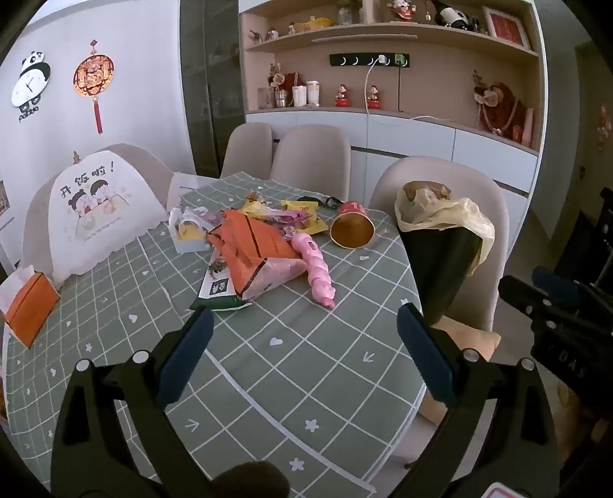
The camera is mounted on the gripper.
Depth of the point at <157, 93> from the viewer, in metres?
Maybe 1.432 metres.

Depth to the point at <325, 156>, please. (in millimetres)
Approximately 1013 millimetres.

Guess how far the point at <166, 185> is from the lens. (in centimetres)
I'd estimate 68.2 centimetres.

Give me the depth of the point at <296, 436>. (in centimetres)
16.3 centimetres, roughly.

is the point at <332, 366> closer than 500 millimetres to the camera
Yes

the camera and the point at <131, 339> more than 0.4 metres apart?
No

